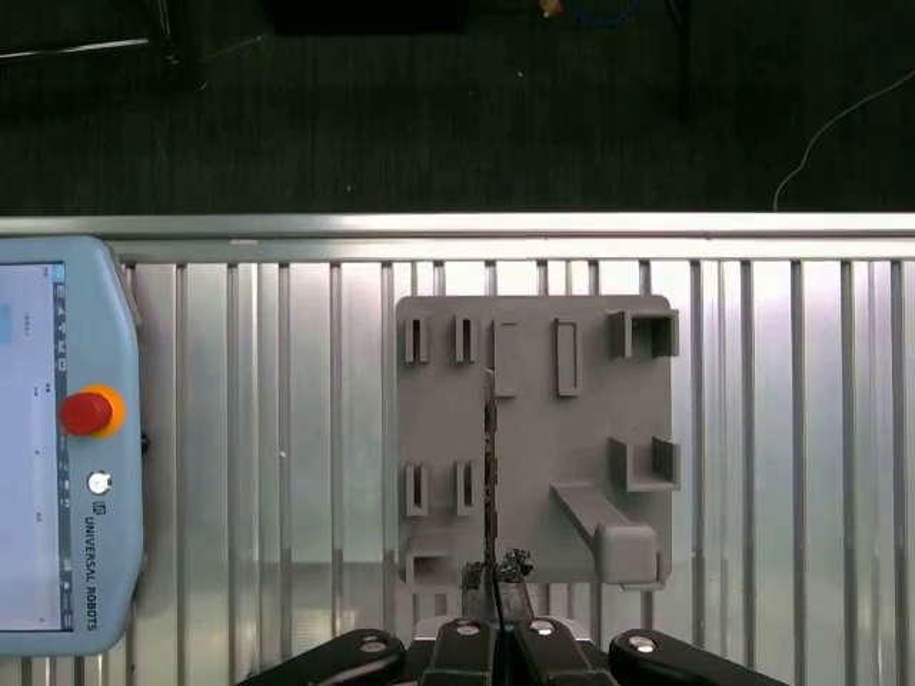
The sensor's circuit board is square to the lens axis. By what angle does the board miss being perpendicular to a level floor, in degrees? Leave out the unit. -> 89
